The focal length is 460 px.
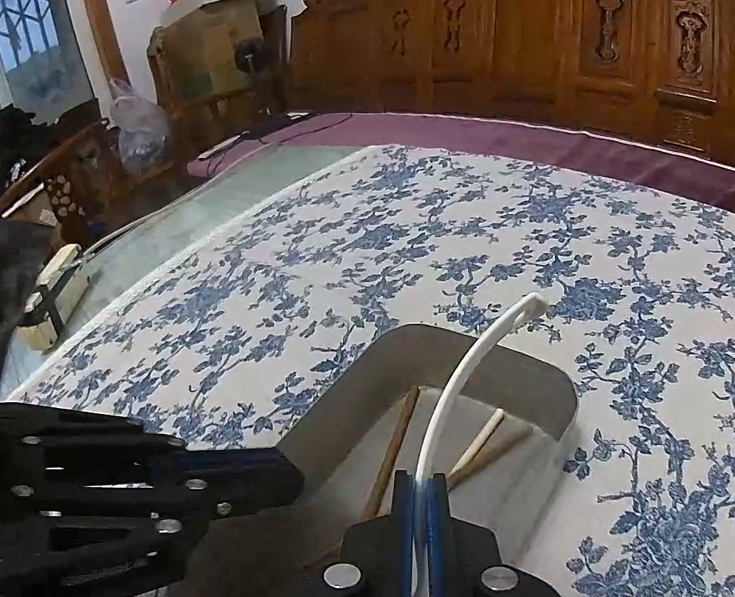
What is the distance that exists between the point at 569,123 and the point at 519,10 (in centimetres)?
38.1

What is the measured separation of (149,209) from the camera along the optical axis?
166.6cm

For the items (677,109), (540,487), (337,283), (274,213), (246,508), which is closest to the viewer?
(246,508)

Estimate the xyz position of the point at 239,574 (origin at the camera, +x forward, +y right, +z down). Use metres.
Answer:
(0.207, -0.074, 0.145)

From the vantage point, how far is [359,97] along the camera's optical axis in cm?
159.8

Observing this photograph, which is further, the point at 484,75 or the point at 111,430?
the point at 484,75

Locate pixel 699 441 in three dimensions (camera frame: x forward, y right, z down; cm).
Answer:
(21.0, 19.9, 7.9)

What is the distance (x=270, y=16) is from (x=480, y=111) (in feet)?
3.975

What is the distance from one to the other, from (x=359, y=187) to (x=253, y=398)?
0.382 meters

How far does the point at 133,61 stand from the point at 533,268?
2.170 metres

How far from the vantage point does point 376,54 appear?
1.478m

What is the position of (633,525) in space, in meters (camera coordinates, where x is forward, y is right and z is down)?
(0.184, 0.137, 0.113)

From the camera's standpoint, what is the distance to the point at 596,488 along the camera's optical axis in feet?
0.682

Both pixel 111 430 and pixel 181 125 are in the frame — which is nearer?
pixel 111 430

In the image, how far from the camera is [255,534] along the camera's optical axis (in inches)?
8.70

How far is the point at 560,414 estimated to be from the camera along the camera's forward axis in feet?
0.726

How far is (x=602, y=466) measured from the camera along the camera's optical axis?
0.712ft

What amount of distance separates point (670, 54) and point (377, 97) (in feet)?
3.261

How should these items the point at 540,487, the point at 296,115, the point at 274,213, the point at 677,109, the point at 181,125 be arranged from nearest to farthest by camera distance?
the point at 540,487 < the point at 274,213 < the point at 677,109 < the point at 181,125 < the point at 296,115

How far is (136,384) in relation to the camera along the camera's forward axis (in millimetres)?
377

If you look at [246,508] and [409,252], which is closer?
[246,508]

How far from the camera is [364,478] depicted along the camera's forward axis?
248 millimetres

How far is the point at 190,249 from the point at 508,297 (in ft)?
1.403
